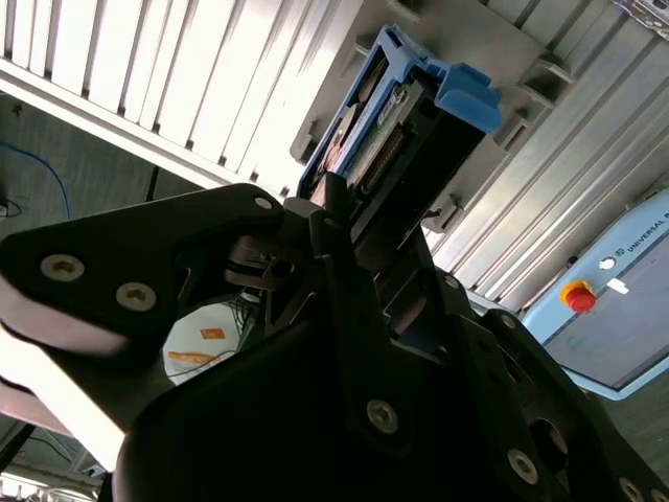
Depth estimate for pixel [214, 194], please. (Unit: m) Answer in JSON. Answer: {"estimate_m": 0.106}
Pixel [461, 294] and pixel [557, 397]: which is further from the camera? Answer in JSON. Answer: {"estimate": "pixel [461, 294]"}
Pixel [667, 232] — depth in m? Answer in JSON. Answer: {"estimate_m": 0.446}
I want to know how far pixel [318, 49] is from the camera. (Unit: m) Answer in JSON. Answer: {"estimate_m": 0.403}
